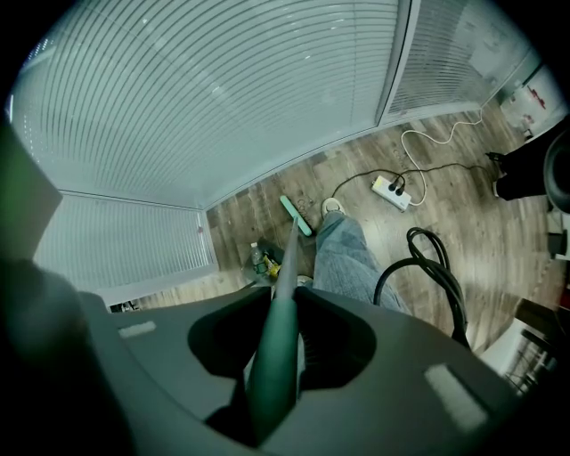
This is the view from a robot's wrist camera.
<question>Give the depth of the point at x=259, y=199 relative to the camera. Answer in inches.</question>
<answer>33.0 inches</answer>
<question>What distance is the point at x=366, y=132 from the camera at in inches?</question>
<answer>24.8 inches</answer>
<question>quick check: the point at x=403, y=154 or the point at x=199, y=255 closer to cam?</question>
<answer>the point at x=403, y=154</answer>
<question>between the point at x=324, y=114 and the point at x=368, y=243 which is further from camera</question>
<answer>the point at x=368, y=243</answer>
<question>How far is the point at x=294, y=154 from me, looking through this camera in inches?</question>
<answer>28.4 inches</answer>
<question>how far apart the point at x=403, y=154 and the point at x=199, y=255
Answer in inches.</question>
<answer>56.9 inches</answer>
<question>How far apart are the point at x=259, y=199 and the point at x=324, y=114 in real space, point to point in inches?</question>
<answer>23.2 inches</answer>
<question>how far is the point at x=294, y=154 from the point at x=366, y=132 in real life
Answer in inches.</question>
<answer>17.9 inches</answer>
